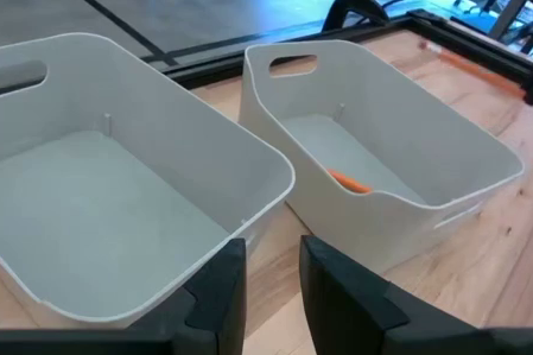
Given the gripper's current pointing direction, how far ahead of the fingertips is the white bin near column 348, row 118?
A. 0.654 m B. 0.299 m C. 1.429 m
B
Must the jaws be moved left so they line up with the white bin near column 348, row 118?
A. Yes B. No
B
